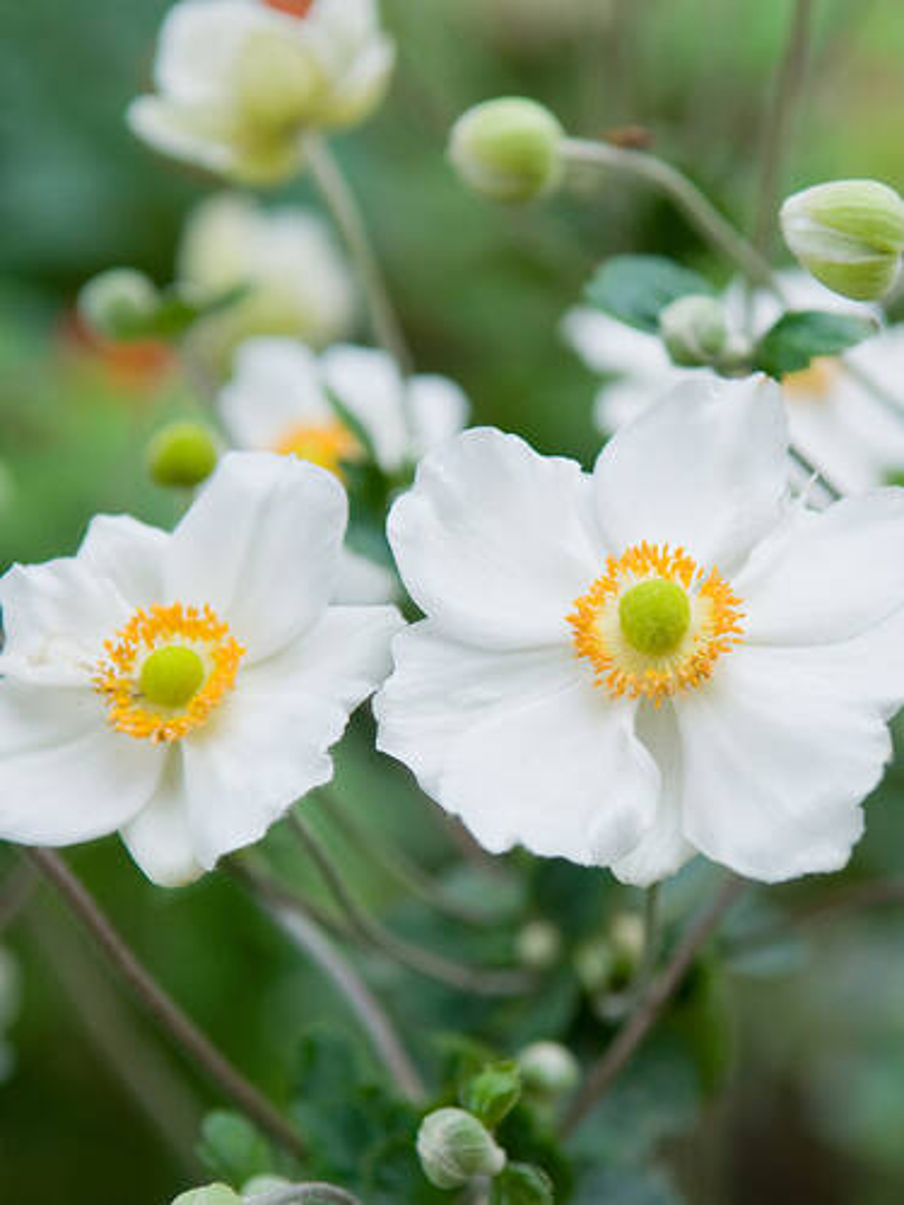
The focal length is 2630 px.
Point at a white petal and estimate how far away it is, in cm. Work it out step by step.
Location: (519, 748)
Endpoints: (394, 673), (647, 825)
Span in the image = √((647 − 394)² + (825 − 673)²) = 295 px
Real span ≈ 3.7 cm
Depth = focal length × real span / span in the image = 2630 × 3.7 / 295 = 33.0 cm
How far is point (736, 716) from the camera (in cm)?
32.8
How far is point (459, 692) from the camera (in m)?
0.331
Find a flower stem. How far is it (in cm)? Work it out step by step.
Location: (165, 1003)
Endpoints: (30, 849), (300, 1158)
Span in the image = √((300 − 30)² + (1158 − 849)²) = 410 px
Real span ≈ 5.5 cm
Depth = focal length × real span / span in the image = 2630 × 5.5 / 410 = 35.3 cm
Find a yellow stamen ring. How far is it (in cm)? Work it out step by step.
Location: (654, 622)
Endpoints: (577, 649), (736, 596)
Span in the image = √((736 − 577)² + (649 − 596)²) = 168 px
Real span ≈ 2.1 cm
Depth = focal length × real span / span in the image = 2630 × 2.1 / 168 = 32.9 cm
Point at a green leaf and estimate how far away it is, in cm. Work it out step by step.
Location: (808, 341)
Endpoints: (753, 357), (873, 319)
Span in the image = √((873 − 753)² + (357 − 319)²) = 126 px
Real span ≈ 1.7 cm
Depth = focal length × real span / span in the image = 2630 × 1.7 / 126 = 35.5 cm
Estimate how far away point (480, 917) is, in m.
0.413
